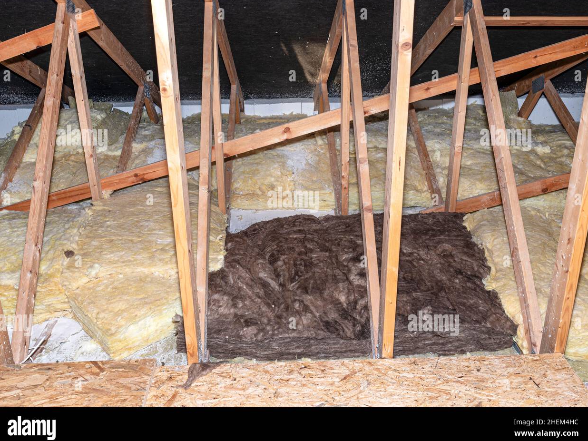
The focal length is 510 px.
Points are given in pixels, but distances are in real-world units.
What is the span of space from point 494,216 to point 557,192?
87cm

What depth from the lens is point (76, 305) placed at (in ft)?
12.6

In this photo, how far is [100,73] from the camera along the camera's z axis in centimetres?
557

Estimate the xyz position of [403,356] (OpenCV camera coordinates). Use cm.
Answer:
(79, 99, 371)

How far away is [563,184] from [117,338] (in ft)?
13.5

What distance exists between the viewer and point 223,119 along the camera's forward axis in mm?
6592

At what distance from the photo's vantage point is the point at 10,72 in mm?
5421

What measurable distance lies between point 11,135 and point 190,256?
4.96 metres

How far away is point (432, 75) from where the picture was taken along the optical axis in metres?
5.92

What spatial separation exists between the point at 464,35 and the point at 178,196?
2.85 metres

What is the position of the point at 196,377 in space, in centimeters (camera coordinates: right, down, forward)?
(-49, 78, 253)

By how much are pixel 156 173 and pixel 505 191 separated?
311 centimetres

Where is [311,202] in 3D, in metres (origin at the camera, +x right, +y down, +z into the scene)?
(0.19, -0.20, 5.67)

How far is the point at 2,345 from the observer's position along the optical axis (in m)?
2.81

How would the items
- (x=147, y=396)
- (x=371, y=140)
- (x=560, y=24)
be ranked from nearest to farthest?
1. (x=147, y=396)
2. (x=560, y=24)
3. (x=371, y=140)

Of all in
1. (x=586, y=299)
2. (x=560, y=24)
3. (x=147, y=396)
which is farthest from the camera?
(x=560, y=24)

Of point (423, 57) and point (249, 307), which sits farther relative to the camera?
point (423, 57)

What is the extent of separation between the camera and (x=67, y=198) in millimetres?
4922

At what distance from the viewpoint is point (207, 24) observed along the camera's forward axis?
12.4ft

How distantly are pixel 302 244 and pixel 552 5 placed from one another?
2.97m

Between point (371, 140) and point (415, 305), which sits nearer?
point (415, 305)

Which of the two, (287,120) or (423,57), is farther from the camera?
(287,120)

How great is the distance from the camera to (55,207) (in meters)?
4.90
